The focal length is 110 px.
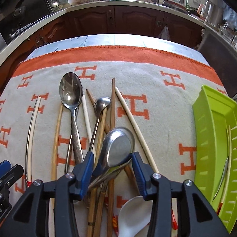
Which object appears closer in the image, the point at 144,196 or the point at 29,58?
the point at 144,196

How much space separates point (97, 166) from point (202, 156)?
0.458ft

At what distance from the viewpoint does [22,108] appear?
165 mm

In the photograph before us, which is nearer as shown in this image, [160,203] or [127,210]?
[160,203]

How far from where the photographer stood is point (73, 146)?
13.5 cm

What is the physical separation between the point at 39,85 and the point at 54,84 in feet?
0.144

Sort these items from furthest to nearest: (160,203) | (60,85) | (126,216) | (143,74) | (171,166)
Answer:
(143,74)
(60,85)
(171,166)
(126,216)
(160,203)

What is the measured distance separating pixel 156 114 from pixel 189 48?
0.360 m

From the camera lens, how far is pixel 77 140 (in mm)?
138

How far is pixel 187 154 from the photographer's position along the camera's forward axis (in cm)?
13.4

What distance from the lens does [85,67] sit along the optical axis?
206 millimetres

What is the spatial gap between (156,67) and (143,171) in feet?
0.676

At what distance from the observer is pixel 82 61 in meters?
0.217

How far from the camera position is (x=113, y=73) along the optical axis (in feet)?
0.642

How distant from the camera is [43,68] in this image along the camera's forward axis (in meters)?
0.216

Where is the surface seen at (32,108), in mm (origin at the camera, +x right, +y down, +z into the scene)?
(-164, -23, 165)

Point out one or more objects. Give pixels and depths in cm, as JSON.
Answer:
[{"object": "large spoon", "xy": [71, 91], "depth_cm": 15.8}, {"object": "white spoon", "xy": [134, 213], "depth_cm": 9.3}, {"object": "upturned steel spoon", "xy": [118, 146], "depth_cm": 11.8}, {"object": "green tray", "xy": [201, 127], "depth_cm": 13.1}, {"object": "blanket", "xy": [158, 87], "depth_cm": 18.3}]

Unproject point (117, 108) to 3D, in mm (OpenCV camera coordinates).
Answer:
(-1, -14, 163)
